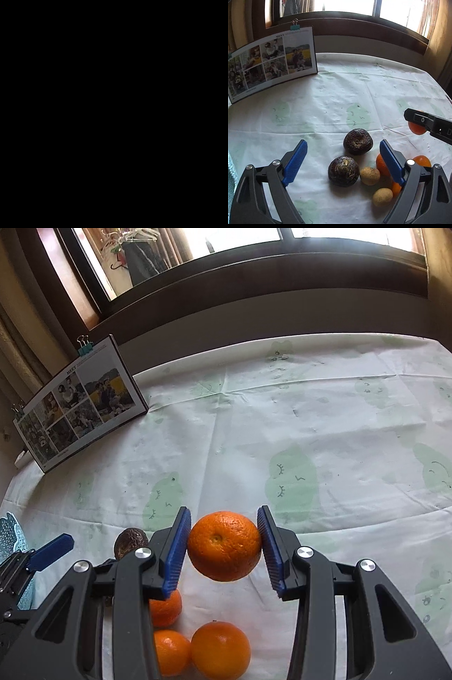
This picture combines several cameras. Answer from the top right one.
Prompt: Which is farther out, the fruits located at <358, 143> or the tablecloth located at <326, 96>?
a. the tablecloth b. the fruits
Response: a.

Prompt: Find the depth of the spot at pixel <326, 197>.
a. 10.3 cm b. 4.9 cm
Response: a.

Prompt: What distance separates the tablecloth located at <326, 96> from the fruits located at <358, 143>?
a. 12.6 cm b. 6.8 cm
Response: a.

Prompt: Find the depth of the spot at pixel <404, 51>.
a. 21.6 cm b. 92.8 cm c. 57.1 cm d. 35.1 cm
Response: c.

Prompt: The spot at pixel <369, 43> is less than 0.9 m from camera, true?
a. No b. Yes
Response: b.

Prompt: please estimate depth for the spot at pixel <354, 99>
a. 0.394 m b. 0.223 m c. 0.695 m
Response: b.

